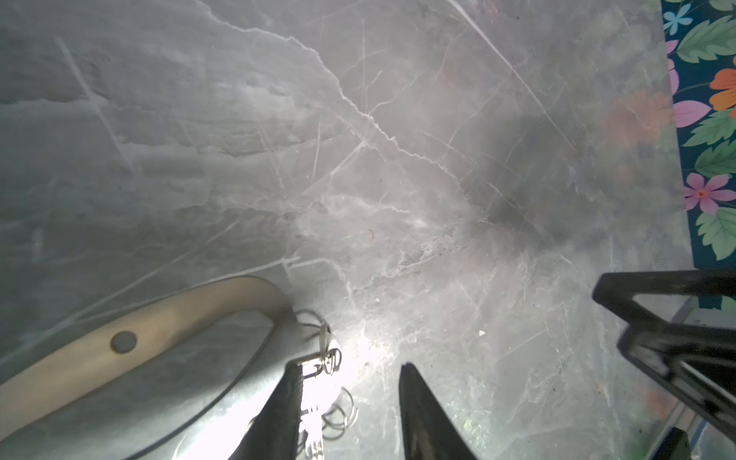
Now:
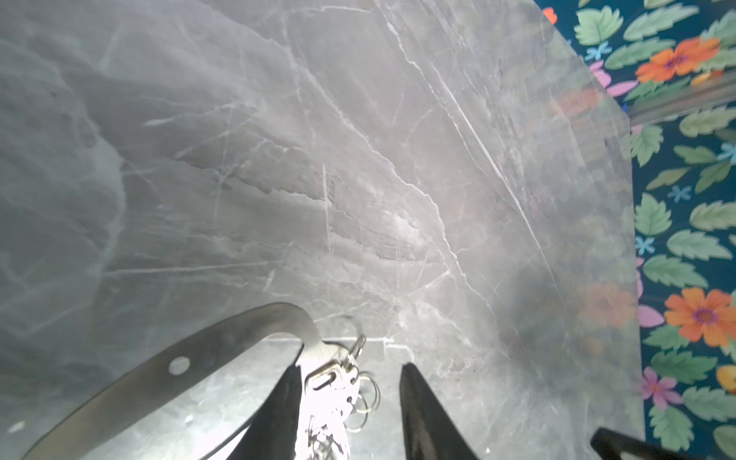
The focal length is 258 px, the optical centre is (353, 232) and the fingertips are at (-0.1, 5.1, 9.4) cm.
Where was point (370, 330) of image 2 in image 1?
[255, 256]
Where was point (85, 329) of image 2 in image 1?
out of view
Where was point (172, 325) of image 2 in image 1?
out of view
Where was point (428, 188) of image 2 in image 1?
[290, 27]
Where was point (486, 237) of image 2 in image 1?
[417, 75]
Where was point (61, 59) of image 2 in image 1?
out of view
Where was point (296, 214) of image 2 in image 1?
[39, 134]
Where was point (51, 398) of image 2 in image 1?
out of view
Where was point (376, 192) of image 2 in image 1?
[189, 58]
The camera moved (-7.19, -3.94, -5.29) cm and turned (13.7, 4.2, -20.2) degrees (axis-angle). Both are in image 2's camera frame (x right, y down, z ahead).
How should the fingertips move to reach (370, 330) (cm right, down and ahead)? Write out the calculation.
Match in image 1: (255, 256)
Lens distortion: small
With the camera's turn undone = (255, 256) rotated by (-13.7, -4.2, 20.2) degrees = (215, 279)
Shift in x = 215 - 370 = -155 px
Pixels from centre = 215 - 353 = -138 px
Depth = (focal length * move right - pixels from centre * move ahead) / shift = (258 * (-7.19) - (-138) * (-5.29)) / (-155) = (-1855.02 - 730.02) / (-155) = -2585.04 / (-155) = 16.7 cm
Right of the camera: about 1.1 cm
Down from the camera: about 5.9 cm
Offset = (right, down, depth) - fingertips = (1.1, 5.9, 16.7) - (-0.1, 5.1, 9.4) = (1.2, 0.8, 7.3) cm
Between the fingers? no
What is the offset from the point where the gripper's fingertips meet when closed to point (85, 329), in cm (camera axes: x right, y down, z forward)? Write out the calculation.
Match in image 1: out of view, so can't triangulate
Estimated depth: about 10.0 cm
Right of the camera: about -10.5 cm
Down from the camera: about 3.5 cm
Offset = (right, down, depth) - fingertips = (-10.5, 3.5, 10.0) - (-0.1, 5.1, 9.4) = (-10.4, -1.6, 0.6) cm
Between the fingers? no
